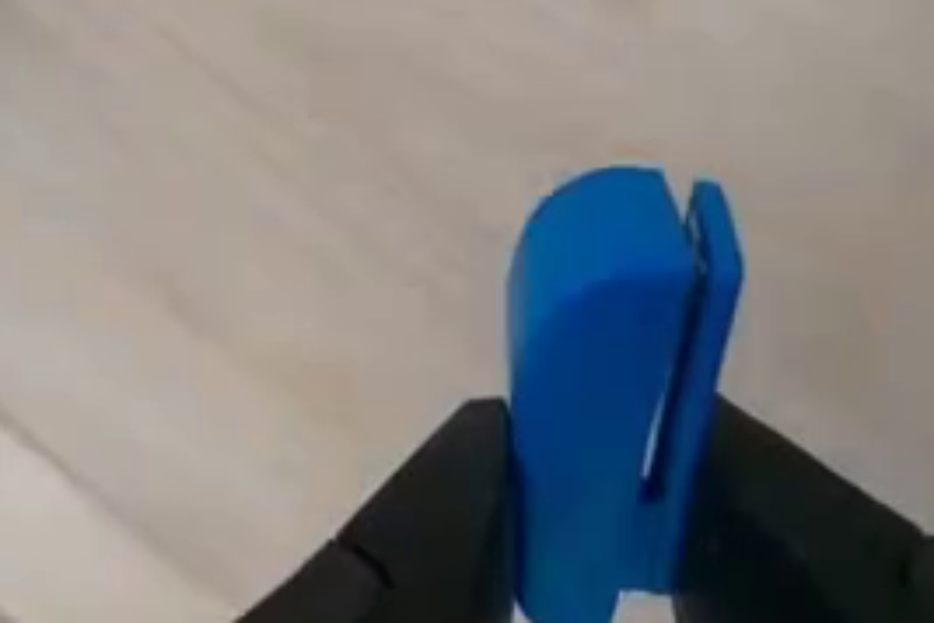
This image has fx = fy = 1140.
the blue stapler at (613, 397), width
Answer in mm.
17 mm
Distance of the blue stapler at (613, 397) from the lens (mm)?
91 mm
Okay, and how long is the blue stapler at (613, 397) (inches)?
1.5 in
